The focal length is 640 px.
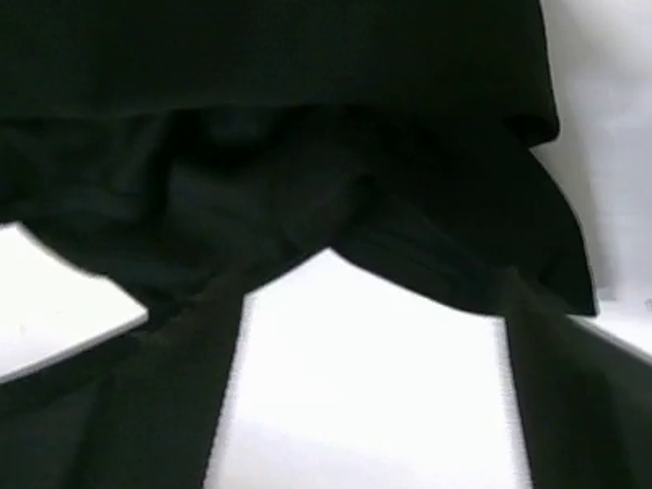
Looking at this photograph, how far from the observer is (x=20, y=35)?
22.4 centimetres

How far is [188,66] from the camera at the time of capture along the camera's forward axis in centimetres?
19.6

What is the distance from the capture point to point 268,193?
20.7cm

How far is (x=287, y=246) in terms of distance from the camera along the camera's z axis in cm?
22.0

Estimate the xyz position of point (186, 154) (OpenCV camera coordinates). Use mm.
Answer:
(-47, -31, 222)

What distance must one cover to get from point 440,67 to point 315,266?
11.4cm

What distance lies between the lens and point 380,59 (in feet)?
0.562

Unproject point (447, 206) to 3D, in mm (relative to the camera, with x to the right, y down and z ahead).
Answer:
(37, -12, 189)

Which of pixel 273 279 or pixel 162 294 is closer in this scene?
pixel 273 279

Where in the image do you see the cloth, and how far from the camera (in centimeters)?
[186, 12], 19.5 centimeters

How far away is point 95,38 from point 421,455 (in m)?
0.213

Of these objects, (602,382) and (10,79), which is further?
(10,79)

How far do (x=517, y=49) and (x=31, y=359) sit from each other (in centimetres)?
33.8

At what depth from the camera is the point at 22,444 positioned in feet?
0.224

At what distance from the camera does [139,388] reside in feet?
0.315

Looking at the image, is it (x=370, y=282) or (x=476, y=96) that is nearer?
(x=476, y=96)

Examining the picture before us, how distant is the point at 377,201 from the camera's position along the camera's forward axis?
0.685ft

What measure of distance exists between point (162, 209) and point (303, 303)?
0.235ft
